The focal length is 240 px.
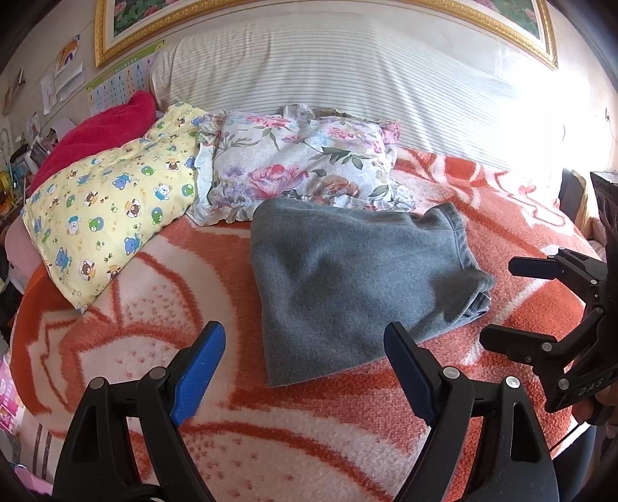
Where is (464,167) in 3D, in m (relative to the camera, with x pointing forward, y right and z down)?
(0.530, 0.459, -0.264)

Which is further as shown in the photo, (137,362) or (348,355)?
(137,362)

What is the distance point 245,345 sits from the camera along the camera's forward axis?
264mm

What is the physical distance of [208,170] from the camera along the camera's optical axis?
1.381ft

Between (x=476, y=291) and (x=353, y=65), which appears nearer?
(x=476, y=291)

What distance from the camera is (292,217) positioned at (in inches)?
11.68

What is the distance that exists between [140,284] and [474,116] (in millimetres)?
874

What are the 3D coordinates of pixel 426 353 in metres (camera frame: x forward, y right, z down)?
(0.084, 0.051, 0.039)

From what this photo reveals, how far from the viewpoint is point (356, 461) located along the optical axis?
16.8cm

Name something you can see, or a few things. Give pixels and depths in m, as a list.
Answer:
- orange-and-white blanket (155, 309): 0.299 m
- yellow bear-print pillow (112, 209): 0.289 m
- grey fleece pants (348, 278): 0.252 m
- floral pillow (305, 162): 0.431 m

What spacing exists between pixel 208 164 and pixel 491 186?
0.78 metres

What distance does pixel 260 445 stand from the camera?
180 mm

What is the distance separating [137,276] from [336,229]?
319 millimetres

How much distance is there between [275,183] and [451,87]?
0.54 meters

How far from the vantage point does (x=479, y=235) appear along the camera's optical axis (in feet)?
1.26

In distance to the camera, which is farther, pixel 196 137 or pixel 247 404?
pixel 196 137

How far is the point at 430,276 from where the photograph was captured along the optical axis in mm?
270

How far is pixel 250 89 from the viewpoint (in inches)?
18.01
